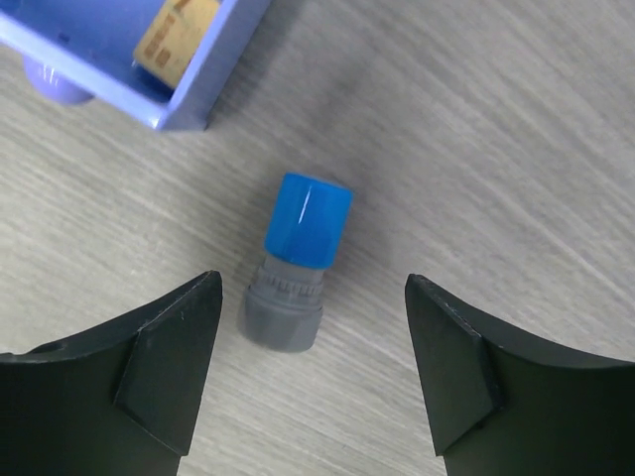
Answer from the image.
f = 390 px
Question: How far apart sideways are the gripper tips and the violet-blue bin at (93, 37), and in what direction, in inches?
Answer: 3.0 in left

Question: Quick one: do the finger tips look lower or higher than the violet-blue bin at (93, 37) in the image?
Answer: lower

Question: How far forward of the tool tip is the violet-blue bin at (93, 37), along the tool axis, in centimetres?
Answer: around 5.9 cm

